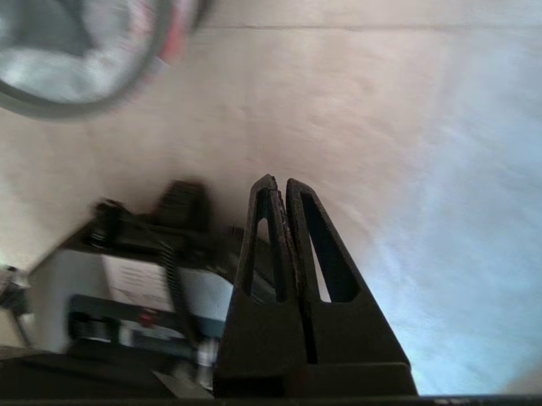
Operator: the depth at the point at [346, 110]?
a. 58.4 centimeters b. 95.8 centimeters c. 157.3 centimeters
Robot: a.
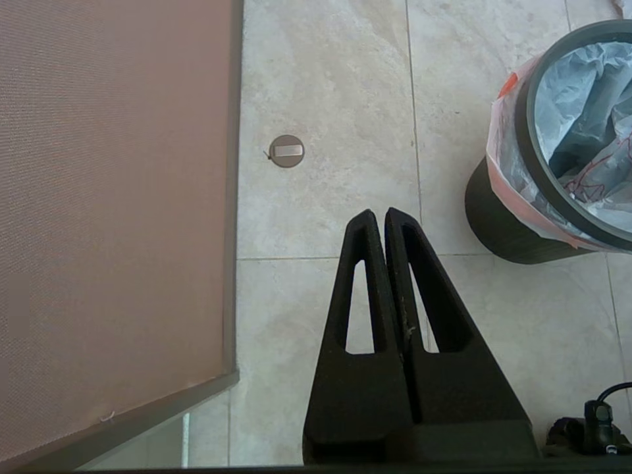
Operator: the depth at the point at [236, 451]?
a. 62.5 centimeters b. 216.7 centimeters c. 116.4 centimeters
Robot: a.
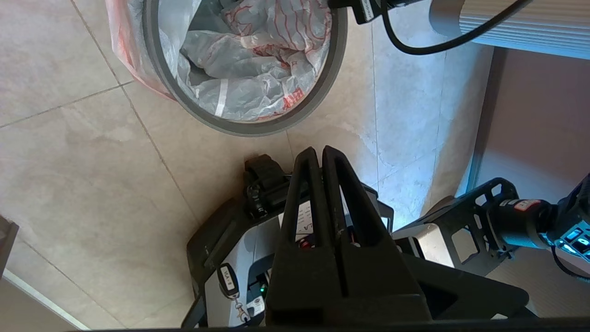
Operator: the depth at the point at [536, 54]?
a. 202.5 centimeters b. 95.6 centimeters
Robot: b.
